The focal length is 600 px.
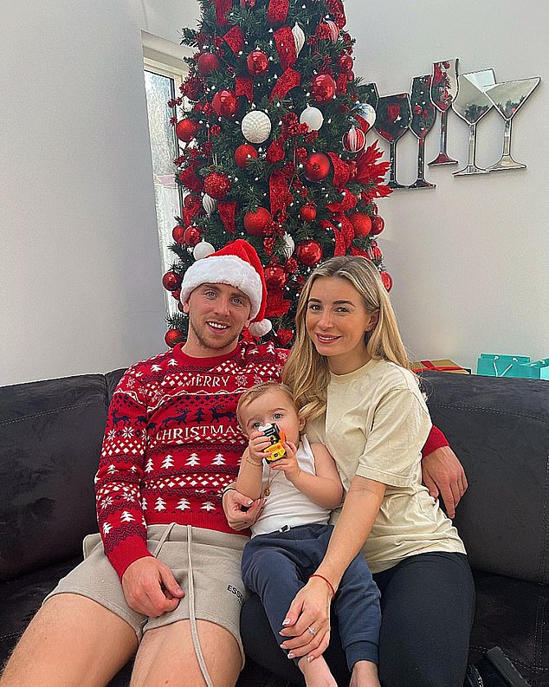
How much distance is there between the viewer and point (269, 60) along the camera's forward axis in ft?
7.26

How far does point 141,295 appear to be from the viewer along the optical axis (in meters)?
2.99

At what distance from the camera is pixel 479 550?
1.54 m

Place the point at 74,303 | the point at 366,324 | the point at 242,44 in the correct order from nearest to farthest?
the point at 366,324 < the point at 242,44 < the point at 74,303

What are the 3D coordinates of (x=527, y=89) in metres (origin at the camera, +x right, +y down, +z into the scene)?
(1.13, -1.14, 2.71)

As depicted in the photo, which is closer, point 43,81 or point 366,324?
point 366,324

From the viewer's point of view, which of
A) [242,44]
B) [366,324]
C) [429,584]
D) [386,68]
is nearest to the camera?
[429,584]

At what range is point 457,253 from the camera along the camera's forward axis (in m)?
3.06

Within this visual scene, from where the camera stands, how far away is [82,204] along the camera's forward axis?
2627 millimetres

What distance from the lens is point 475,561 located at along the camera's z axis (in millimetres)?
1559

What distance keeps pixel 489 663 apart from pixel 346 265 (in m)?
0.90

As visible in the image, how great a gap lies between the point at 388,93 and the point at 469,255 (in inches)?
37.2

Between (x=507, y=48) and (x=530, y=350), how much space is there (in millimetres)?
1399

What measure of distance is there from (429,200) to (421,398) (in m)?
1.95

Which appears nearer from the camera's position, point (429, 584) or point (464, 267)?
point (429, 584)

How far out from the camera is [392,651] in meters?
1.09

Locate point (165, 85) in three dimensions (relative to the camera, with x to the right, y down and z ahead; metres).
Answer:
(-0.61, -1.46, 3.41)

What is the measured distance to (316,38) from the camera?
222 cm

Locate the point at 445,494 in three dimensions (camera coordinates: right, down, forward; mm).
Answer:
(423, 372, 1493)

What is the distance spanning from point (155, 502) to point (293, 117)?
1.44 meters

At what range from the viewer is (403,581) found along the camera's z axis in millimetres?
1235

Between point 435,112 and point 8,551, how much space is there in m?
2.65
